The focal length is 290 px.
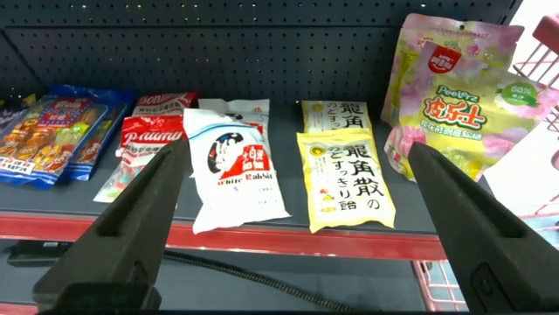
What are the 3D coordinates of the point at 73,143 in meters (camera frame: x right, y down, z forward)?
(-0.301, -0.028, 0.419)

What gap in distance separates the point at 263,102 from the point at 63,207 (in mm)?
319

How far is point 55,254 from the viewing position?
25.72 inches

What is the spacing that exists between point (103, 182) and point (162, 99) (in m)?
0.166

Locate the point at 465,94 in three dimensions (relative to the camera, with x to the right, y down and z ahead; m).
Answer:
(0.204, -0.074, 0.314)

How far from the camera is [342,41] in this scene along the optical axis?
1.374 ft

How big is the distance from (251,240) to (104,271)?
0.955 feet

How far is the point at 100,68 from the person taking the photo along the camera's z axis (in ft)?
1.555

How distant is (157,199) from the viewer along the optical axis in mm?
95

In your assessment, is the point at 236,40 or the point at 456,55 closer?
the point at 456,55

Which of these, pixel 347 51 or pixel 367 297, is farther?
pixel 367 297

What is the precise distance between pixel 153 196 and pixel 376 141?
1.319ft

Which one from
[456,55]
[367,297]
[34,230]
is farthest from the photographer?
[367,297]

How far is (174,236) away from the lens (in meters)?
0.355

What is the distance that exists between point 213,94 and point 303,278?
429mm

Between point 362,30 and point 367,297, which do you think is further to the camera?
point 367,297

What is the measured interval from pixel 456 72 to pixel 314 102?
0.212 meters

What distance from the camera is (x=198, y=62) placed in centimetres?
45.6

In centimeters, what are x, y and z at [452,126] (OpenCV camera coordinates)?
(20.1, -4.2, 33.2)

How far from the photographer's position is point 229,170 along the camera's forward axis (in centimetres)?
36.7

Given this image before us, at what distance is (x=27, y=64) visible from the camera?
0.478 metres

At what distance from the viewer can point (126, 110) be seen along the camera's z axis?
19.24 inches

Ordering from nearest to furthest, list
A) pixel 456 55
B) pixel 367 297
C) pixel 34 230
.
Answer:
pixel 456 55
pixel 34 230
pixel 367 297
